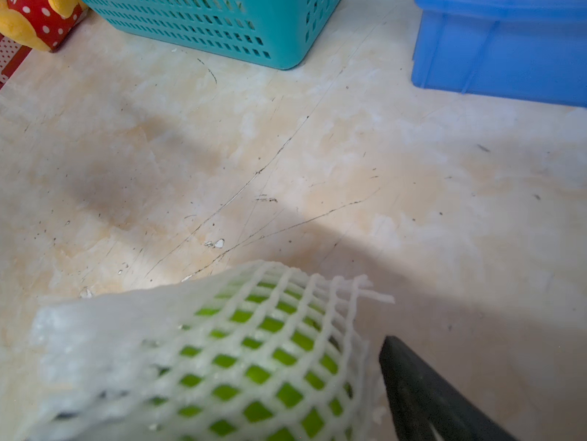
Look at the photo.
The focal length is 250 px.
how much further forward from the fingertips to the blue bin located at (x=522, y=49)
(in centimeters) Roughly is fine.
8 cm
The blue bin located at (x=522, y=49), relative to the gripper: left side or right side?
right
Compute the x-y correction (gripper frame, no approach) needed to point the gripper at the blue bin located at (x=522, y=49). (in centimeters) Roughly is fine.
12 cm to the right, 10 cm up
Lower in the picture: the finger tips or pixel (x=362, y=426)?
pixel (x=362, y=426)
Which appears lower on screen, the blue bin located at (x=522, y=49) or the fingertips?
the fingertips
